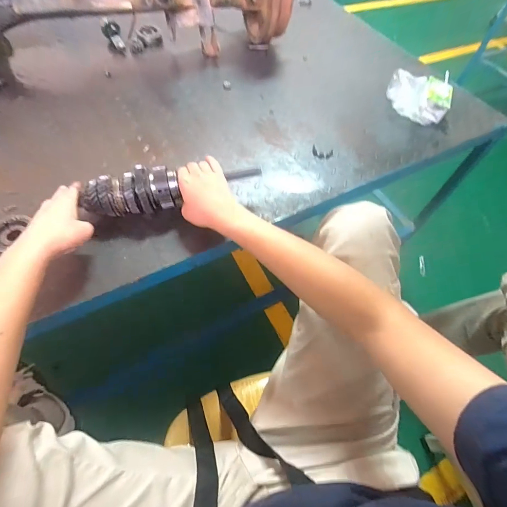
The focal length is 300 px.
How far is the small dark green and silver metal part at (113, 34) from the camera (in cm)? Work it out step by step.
Opposite edges: (107, 18), (118, 54)
Physical size: about 9.6 cm
Apparent size = sqrt((118 - 107)^2 + (54 - 18)^2) = 38 px
Depth = focal length * physical size / apparent size = 300 * 9.6 / 38 = 75.8 cm
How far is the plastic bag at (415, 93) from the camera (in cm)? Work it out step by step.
Opposite edges: (386, 91), (451, 105)
Physical size: about 15.2 cm
Apparent size = sqrt((451 - 386)^2 + (105 - 91)^2) = 66 px
Depth = focal length * physical size / apparent size = 300 * 15.2 / 66 = 69.1 cm
